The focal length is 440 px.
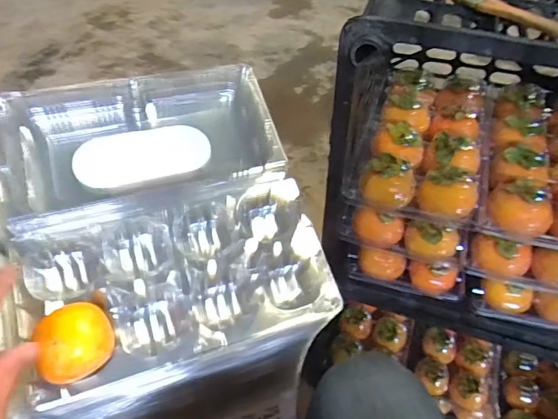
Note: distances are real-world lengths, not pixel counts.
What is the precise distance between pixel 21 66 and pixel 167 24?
54.1 centimetres

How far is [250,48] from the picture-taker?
164.6 centimetres

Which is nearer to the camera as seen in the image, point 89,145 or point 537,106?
point 89,145

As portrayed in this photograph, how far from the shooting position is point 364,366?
0.41 m

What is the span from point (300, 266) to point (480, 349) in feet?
1.58

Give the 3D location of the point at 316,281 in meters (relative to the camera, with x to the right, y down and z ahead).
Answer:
(0.036, 0.068, 0.420)

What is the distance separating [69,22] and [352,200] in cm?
170.8

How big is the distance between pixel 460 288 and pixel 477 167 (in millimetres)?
148

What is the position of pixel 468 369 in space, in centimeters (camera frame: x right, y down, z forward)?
(32.3, 27.2, 74.2)

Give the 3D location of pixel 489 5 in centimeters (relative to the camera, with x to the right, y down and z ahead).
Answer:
(16.8, -16.3, 34.3)

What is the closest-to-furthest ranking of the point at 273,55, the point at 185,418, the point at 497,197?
the point at 497,197, the point at 185,418, the point at 273,55

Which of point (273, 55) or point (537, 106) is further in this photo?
point (273, 55)

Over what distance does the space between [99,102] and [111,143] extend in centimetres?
4.7

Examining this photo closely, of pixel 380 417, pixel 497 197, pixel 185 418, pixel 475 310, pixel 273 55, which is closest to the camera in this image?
pixel 380 417

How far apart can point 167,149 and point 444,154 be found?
0.981ft

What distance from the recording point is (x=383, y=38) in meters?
0.33

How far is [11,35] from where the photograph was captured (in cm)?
170.7

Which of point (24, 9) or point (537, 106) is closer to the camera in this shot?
point (537, 106)

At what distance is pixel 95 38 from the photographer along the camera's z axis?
5.526ft

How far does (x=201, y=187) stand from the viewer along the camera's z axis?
461 mm

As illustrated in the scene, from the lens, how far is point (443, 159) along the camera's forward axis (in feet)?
1.56

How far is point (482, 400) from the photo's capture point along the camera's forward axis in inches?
27.33

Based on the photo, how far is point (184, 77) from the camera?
0.49m
